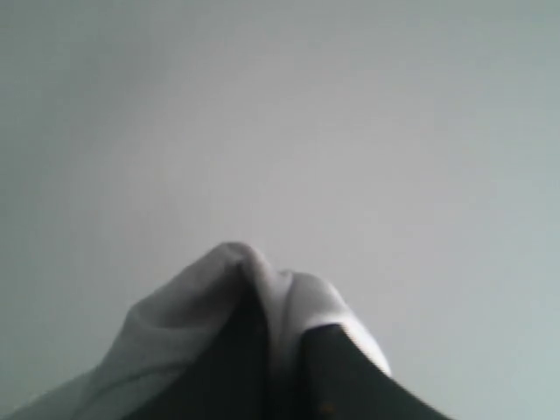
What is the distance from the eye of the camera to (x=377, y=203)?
374 millimetres

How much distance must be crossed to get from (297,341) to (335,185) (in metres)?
0.29

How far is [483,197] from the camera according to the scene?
1.233 feet

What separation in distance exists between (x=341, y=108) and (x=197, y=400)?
340 millimetres

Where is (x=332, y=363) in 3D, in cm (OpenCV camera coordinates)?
(1.0, 3.0, 7.7)

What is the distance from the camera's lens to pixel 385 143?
1.240 feet

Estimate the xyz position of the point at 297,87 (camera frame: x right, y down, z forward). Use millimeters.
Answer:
(16, -94, 381)

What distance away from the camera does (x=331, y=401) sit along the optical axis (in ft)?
0.21

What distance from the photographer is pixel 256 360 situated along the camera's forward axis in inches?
3.05

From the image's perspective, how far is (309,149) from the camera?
14.84 inches

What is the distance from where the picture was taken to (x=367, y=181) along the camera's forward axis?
37.5cm

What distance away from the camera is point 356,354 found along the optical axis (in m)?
0.08

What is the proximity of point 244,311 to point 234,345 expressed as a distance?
0.047 feet

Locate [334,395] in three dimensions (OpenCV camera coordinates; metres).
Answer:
(0.009, 0.031, 0.066)

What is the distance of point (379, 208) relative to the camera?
37.4 centimetres

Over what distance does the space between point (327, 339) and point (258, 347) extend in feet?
0.04

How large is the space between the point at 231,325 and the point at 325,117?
1.008ft
